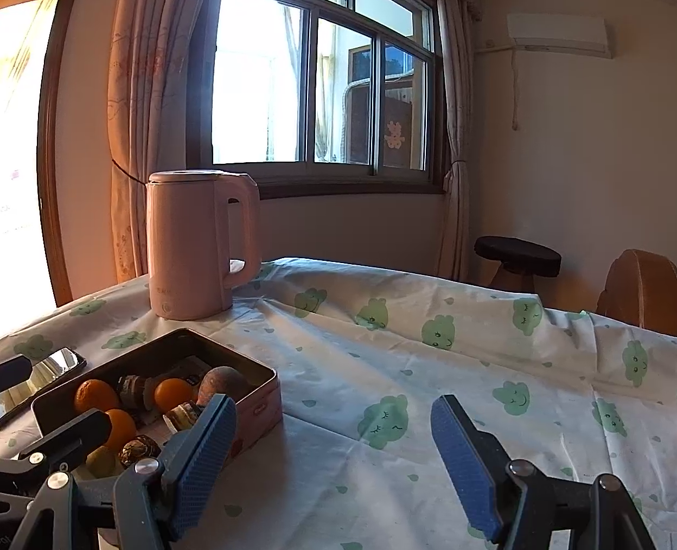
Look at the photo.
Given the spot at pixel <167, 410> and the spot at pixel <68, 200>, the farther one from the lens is the spot at pixel <68, 200>.
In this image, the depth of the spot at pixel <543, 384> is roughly 32.2 cm.
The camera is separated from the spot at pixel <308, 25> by 129.6 cm.
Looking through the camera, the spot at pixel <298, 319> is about 44.7 cm away.
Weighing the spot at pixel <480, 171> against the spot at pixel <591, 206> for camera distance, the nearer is the spot at pixel <591, 206>.
